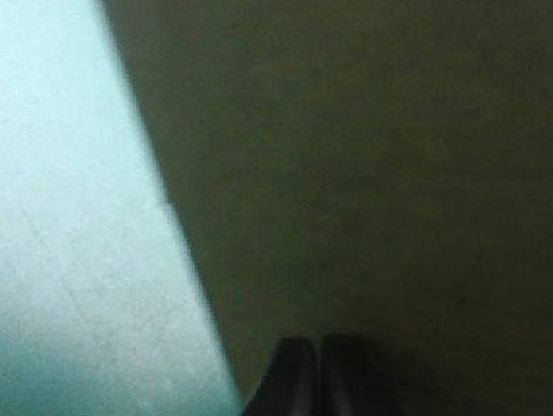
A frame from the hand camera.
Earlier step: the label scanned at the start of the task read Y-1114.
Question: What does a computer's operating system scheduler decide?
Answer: It decides which process or thread gets to run on the processor and when.

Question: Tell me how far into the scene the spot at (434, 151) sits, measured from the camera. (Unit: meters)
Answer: 0.089

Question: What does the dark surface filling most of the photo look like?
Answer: It is a plain, dim surface with a dark brownish-green colour.

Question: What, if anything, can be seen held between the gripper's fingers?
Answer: Nothing visible

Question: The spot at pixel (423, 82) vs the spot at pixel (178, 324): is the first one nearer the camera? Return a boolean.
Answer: True

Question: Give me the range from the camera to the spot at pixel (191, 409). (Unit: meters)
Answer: 0.436

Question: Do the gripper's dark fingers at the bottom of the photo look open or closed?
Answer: They look closed, or very nearly so, with only a thin gap between them.

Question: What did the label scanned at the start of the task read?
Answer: The label read Y-1114.

